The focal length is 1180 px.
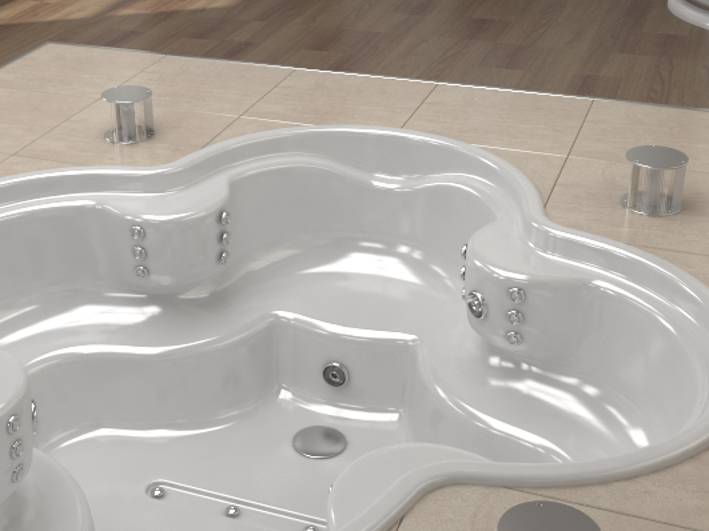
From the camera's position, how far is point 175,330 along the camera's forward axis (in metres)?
3.25

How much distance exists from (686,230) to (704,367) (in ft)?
1.79

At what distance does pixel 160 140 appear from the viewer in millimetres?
3450

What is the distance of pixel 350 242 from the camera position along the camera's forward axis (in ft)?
11.7

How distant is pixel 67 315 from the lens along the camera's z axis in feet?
10.7

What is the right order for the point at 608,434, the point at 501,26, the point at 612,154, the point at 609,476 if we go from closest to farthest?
the point at 609,476 → the point at 608,434 → the point at 612,154 → the point at 501,26

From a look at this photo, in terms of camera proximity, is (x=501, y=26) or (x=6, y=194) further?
(x=501, y=26)

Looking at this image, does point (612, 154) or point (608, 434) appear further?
point (612, 154)

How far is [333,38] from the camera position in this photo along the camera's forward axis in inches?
172

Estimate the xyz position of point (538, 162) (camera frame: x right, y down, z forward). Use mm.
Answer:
(508, -288, 3318)

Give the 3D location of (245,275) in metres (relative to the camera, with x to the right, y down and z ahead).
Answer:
(-0.32, 0.03, 3.46)

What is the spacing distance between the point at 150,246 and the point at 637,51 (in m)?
2.00

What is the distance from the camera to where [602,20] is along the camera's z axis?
14.9ft

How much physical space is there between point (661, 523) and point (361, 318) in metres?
1.45

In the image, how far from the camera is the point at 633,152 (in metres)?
3.04

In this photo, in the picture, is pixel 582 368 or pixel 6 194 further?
pixel 6 194

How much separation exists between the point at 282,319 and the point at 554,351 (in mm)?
816

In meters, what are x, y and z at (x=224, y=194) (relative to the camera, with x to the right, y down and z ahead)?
(-0.36, -0.20, 3.24)

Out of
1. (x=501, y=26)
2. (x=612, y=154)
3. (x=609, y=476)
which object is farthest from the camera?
(x=501, y=26)

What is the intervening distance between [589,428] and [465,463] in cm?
87

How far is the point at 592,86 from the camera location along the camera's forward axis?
12.7ft

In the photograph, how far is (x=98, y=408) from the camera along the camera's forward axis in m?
3.23

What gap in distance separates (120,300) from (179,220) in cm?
34
